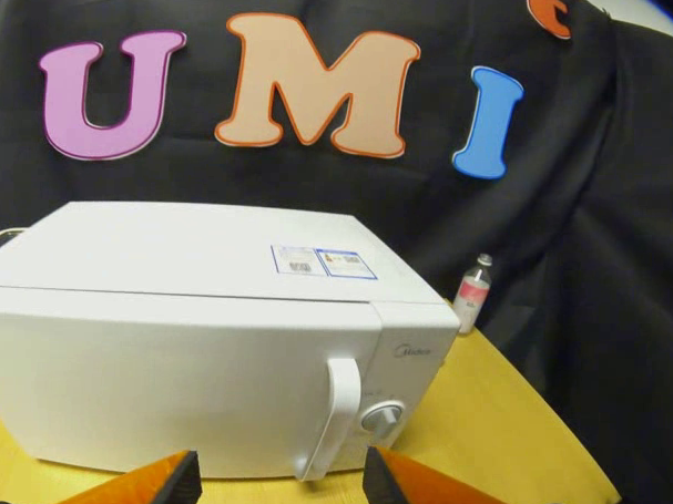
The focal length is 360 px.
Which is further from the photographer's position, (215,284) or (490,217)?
(490,217)

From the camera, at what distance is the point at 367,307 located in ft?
0.765

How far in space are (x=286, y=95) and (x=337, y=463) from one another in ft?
1.999

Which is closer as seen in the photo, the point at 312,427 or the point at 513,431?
the point at 312,427

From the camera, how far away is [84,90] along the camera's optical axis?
0.487 m

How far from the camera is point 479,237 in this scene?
74.1cm

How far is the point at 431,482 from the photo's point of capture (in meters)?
0.102

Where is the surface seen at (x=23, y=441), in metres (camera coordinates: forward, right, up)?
(0.188, -0.293, -0.195)

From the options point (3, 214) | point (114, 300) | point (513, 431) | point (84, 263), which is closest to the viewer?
point (114, 300)

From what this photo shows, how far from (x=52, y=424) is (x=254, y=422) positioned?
0.600ft

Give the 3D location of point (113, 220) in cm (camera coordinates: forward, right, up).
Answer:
(31.6, -22.8, 4.5)

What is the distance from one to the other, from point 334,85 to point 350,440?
0.594 m

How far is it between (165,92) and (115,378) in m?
0.559

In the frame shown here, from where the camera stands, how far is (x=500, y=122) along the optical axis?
2.183 feet

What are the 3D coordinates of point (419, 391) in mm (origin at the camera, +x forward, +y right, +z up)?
(257, 70, -122)

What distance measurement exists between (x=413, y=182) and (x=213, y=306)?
558mm

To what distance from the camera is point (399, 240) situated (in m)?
0.717

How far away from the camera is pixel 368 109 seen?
59.2 cm

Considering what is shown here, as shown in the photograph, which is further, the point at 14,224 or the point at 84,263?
the point at 14,224

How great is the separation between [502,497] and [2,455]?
1.915 feet

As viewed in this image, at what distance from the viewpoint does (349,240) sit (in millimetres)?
360

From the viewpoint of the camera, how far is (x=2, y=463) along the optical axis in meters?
0.182

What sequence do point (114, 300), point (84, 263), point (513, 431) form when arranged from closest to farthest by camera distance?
1. point (114, 300)
2. point (84, 263)
3. point (513, 431)
